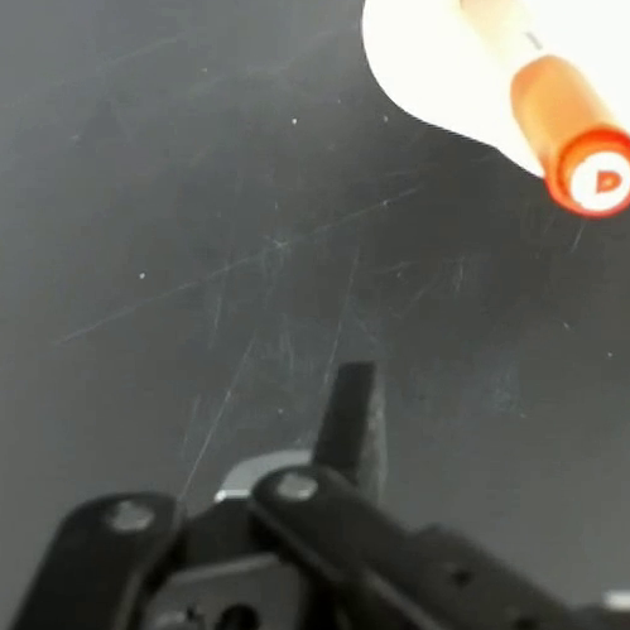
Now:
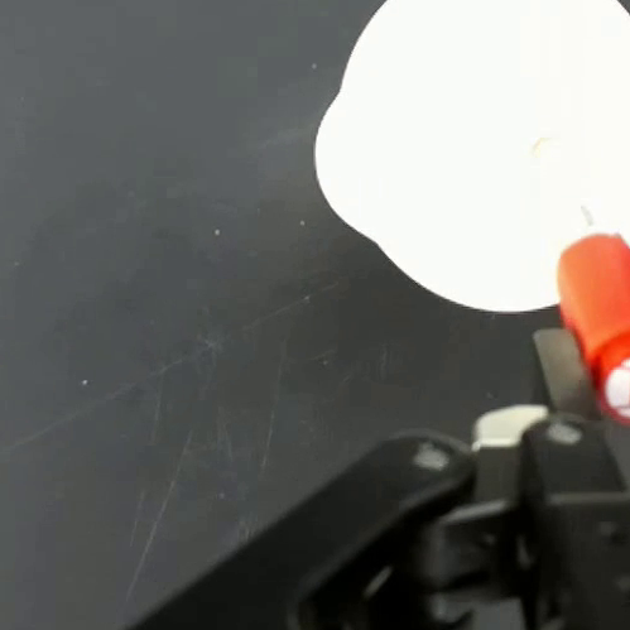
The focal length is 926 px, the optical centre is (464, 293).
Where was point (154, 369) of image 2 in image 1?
[217, 267]
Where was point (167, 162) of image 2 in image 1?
[245, 38]
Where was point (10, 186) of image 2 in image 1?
[73, 50]
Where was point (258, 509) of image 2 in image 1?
[316, 427]
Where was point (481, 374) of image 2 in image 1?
[559, 303]
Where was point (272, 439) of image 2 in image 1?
[336, 353]
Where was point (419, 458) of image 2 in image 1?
on the gripper
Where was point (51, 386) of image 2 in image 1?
[105, 277]
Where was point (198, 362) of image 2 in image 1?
[264, 264]
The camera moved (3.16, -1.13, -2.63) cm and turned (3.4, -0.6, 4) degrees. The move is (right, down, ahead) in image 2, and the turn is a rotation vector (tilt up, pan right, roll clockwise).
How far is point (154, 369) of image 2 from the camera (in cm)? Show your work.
Match in image 1: (217, 267)
Lens distortion: small
With the camera's turn undone = (217, 267) rotated by (-3.4, 0.6, -4) degrees = (228, 339)
Disparity in x = 228 - 154 = 74 px
Pixels from centre = 228 - 464 = -236 px
Depth = (focal length * move right - pixels from centre * move ahead) / disparity = (926 * 3.16 - (-236) * (-2.63)) / 74 = (2926.16 - 620.68) / 74 = 2305.48 / 74 = 31.2 cm
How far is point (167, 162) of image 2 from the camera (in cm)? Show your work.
Match in image 1: (245, 38)
Lens distortion: small
With the camera's turn undone = (245, 38) rotated by (-3.4, 0.6, -4) degrees = (243, 112)
Disparity in x = 243 - 167 = 76 px
Pixels from centre = 243 - 464 = -221 px
Depth = (focal length * move right - pixels from centre * move ahead) / disparity = (926 * 3.16 - (-221) * (-2.63)) / 76 = (2926.16 - 581.23) / 76 = 2344.93 / 76 = 30.9 cm
